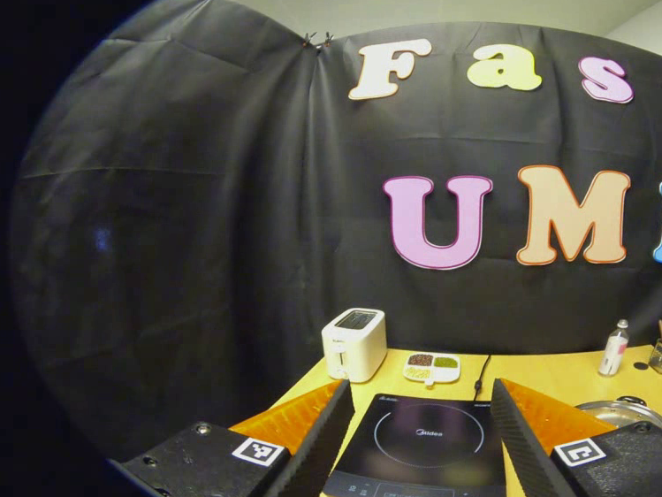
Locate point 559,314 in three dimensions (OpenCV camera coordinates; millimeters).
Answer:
(637, 221, 590)

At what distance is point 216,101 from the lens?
695mm

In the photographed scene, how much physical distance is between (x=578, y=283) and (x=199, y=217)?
1070mm

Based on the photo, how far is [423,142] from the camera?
0.785 metres

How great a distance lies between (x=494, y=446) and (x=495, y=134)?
88.4 centimetres

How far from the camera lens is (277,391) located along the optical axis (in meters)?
0.903

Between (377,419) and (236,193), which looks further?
(236,193)

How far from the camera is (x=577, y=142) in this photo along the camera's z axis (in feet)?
1.685

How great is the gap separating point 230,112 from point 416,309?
91.1 cm

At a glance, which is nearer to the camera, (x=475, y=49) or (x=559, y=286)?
(x=559, y=286)

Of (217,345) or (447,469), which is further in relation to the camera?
(217,345)

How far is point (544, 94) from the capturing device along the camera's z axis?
0.554m

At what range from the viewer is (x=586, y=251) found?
1.736 feet

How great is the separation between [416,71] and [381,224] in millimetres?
644

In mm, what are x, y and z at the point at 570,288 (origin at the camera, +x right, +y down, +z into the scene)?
(653, 130, 569)

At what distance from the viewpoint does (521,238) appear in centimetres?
64.4

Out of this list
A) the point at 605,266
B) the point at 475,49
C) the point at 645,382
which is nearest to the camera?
the point at 645,382

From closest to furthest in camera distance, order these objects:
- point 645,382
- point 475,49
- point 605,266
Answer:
point 645,382
point 605,266
point 475,49

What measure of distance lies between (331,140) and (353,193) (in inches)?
10.07

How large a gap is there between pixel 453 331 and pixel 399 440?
482mm

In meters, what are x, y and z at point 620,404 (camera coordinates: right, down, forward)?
(0.509, 0.355, 0.234)

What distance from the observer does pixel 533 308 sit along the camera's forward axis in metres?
0.635

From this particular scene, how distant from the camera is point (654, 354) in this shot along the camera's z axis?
0.331 m
